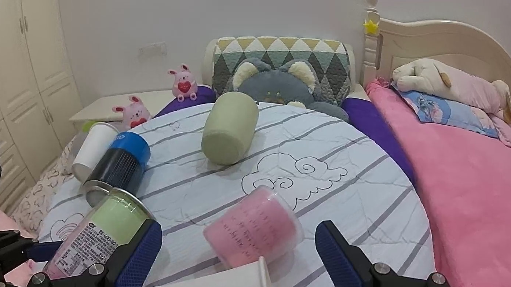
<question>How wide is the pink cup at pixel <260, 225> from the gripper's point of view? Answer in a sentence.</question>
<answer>It's about 0.069 m across.</answer>
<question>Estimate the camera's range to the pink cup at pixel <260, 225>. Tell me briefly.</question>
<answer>Depth: 0.174 m.</answer>
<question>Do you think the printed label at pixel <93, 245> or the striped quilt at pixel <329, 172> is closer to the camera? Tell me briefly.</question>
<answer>the printed label</answer>
